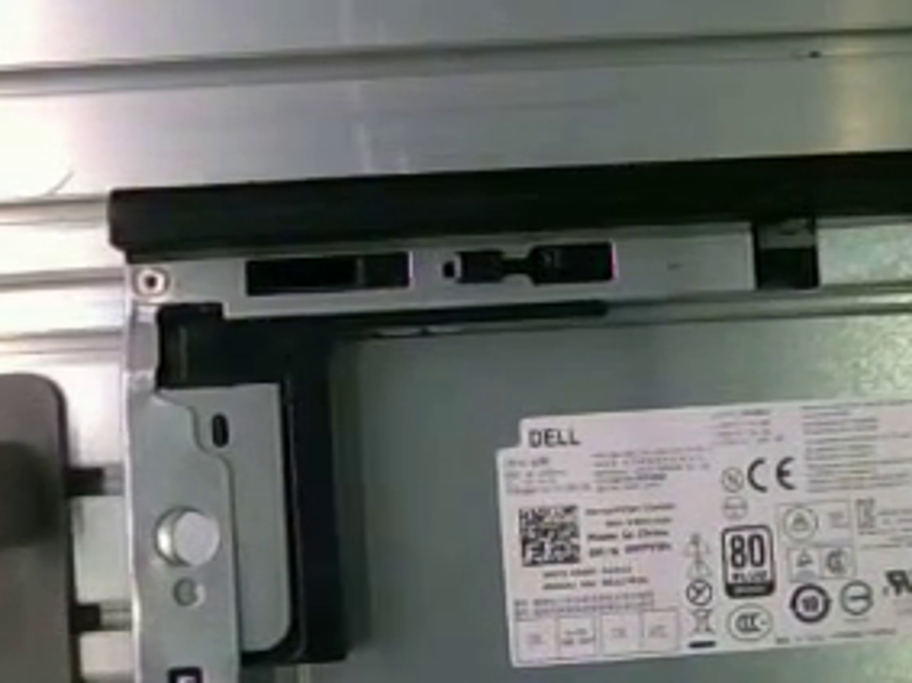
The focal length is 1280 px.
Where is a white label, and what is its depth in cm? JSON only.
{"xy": [691, 526], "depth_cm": 21.9}
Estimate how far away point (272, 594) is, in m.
0.206
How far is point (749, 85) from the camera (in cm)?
38.1
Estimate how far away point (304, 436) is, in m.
0.207
